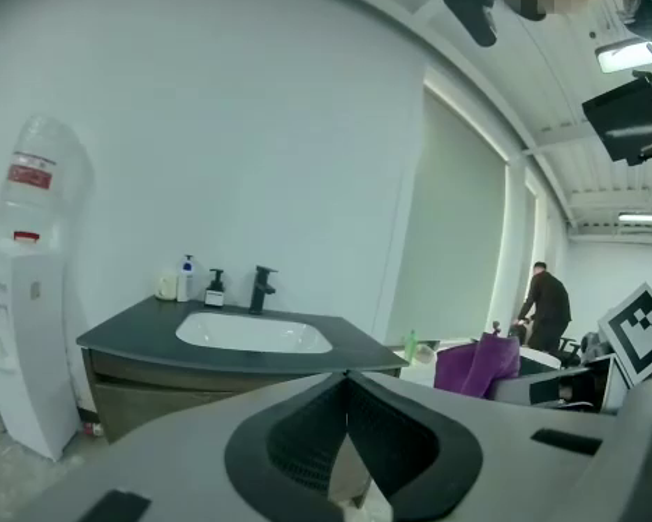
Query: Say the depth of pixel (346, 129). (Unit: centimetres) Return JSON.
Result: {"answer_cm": 98.9}
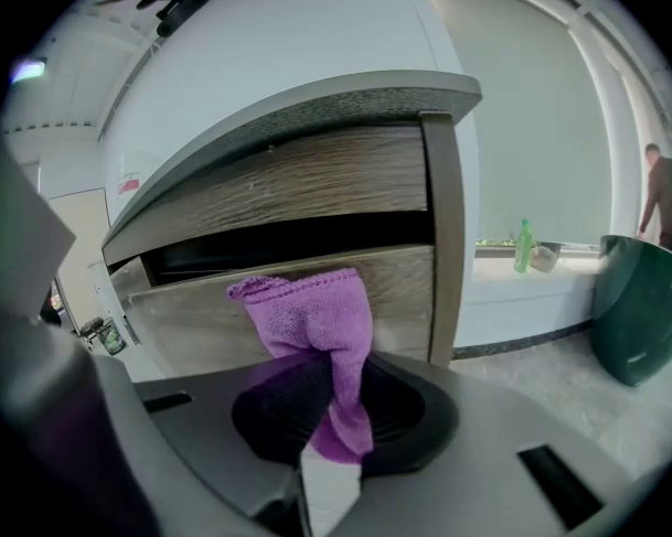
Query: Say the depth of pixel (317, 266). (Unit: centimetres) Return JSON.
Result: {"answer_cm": 10.3}
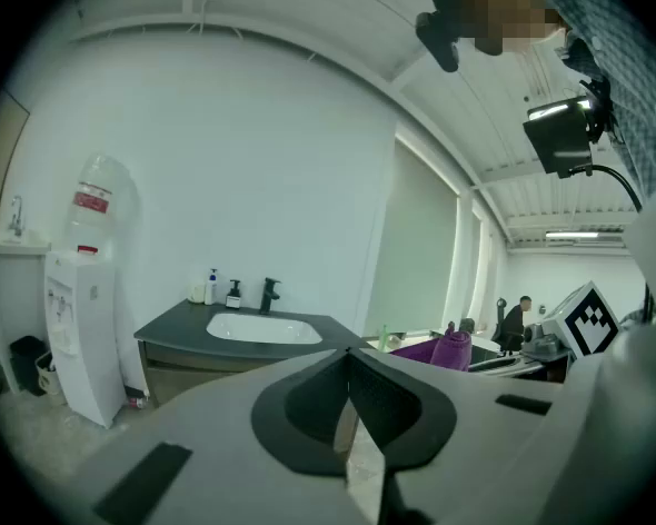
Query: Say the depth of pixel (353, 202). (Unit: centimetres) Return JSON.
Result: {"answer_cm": 117.0}
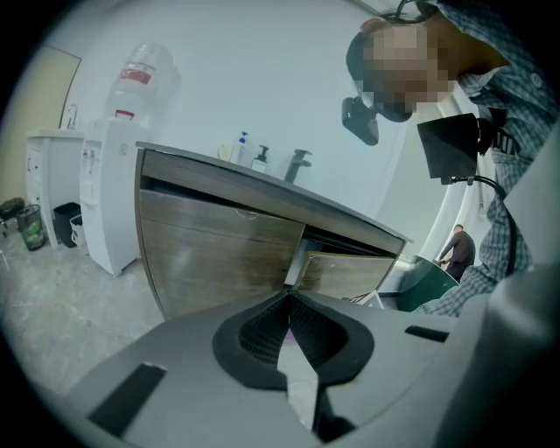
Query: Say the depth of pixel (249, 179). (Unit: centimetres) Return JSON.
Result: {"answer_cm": 24.0}
